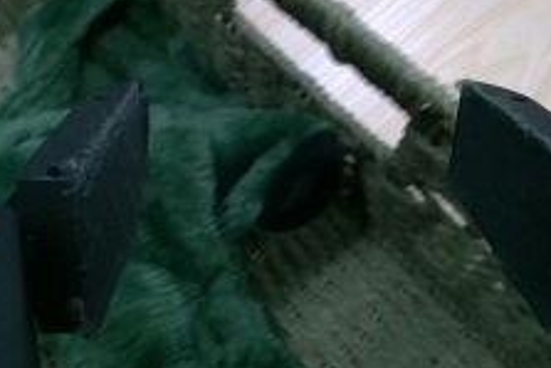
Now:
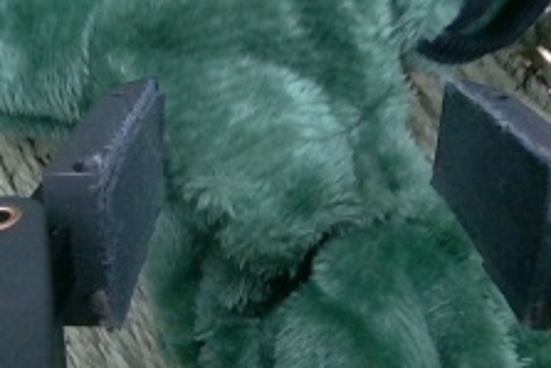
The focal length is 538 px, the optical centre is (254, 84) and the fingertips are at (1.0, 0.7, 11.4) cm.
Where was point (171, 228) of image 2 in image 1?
out of view
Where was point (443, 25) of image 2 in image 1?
[254, 216]
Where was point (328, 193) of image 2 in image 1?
[169, 354]
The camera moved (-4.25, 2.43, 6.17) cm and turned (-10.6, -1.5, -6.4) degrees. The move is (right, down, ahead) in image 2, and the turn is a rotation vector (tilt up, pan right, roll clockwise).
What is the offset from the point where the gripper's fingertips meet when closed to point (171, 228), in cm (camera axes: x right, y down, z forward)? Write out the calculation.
Match in image 1: out of view, so can't triangulate
Estimated depth ≈ 11.4 cm
Right of the camera = (x − centre x) × depth ÷ focal length = (171 − 254) × 11.4 ÷ 538 = -1.8 cm
Down from the camera = (y − centre y) × depth ÷ focal length = (228 − 84) × 11.4 ÷ 538 = 3.1 cm
Offset = (right, down, depth) − fingertips = (-1.8, 3.1, 11.4) − (1.0, 0.7, 11.4) = (-2.8, 2.4, 0.0) cm
Would the fingertips close on that exact spot? no
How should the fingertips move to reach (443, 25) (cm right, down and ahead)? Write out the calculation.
Match in image 1: (254, 216)
Lens distortion: small
Corrected for the turn = (254, 216) rotated by (10.6, 1.5, 6.4) degrees = (259, 114)
Disparity in x = 259 − 443 = -184 px
Pixels from centre = 259 − 254 = 5 px
Depth = (focal length × move right − pixels from centre × move ahead) ÷ disparity = (538 × (-4.25) − 5 × 6.17) ÷ (-184) = (-2286.5 − 30.85) ÷ (-184) = -2317.35 ÷ (-184) = 12.6 cm
Right of the camera = (x − centre x) × depth ÷ focal length = (443 − 254) × 12.6 ÷ 538 = 4.4 cm
Down from the camera = (y − centre y) × depth ÷ focal length = (25 − 84) × 12.6 ÷ 538 = -1.4 cm
Offset = (right, down, depth) − fingertips = (4.4, -1.4, 12.6) − (1.0, 0.7, 11.4) = (3.4, -2.1, 1.2) cm
Would the fingertips close on that exact spot? no
